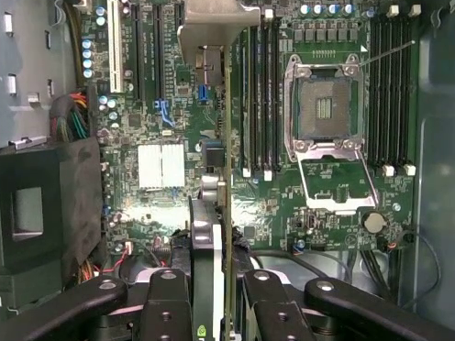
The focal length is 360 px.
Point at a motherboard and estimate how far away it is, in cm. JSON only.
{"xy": [325, 71], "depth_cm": 34.3}
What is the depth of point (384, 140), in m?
0.347
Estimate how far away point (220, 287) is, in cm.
12.9
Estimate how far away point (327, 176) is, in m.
0.354
